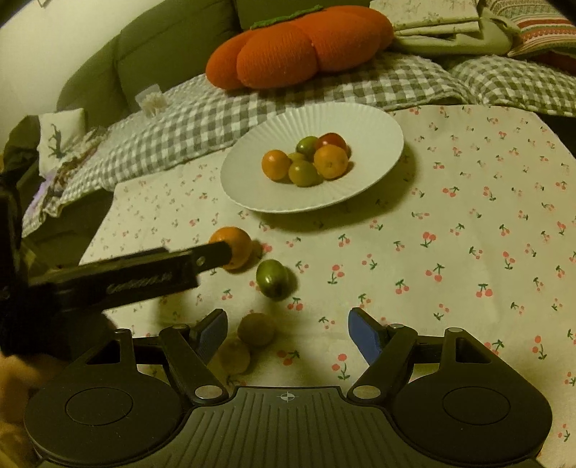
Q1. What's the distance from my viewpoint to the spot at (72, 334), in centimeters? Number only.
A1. 10.3

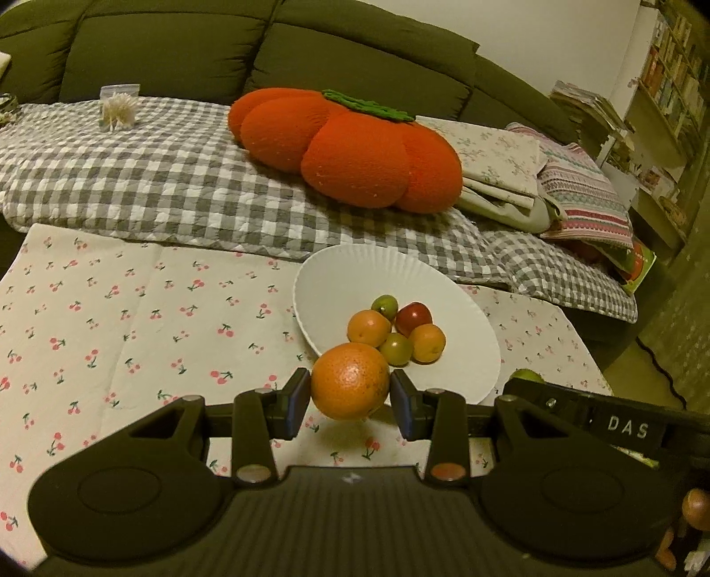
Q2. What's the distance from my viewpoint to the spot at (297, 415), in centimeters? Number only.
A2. 11.3

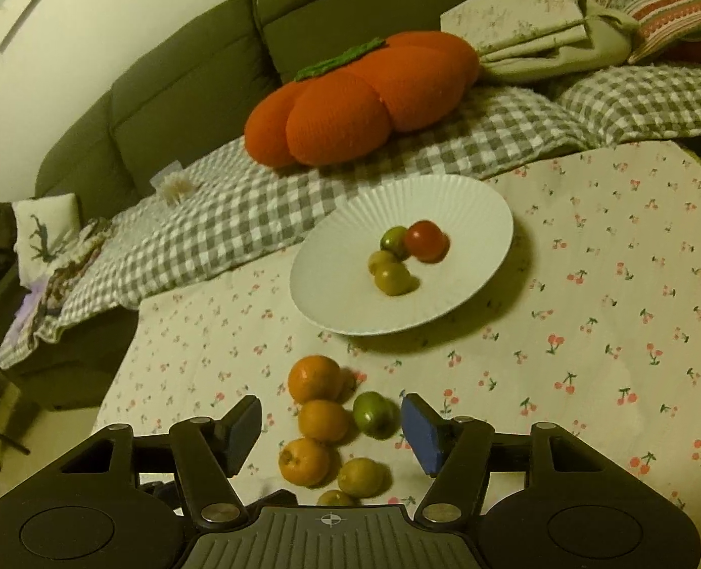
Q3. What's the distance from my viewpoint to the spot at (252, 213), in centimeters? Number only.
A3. 48.8

